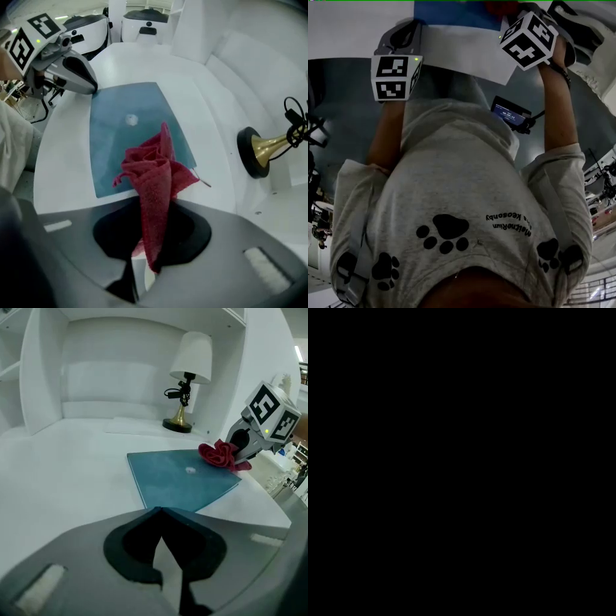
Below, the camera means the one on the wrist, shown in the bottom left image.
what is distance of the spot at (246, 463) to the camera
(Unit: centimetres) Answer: Approximately 19.4 cm.
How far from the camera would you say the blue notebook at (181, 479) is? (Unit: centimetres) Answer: Approximately 16.3 cm.
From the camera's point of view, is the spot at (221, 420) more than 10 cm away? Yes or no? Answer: Yes.
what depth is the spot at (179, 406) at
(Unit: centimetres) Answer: Approximately 47.7 cm.
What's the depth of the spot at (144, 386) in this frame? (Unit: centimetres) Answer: Approximately 40.6 cm.
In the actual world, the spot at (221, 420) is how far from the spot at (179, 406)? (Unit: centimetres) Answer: Approximately 24.1 cm.
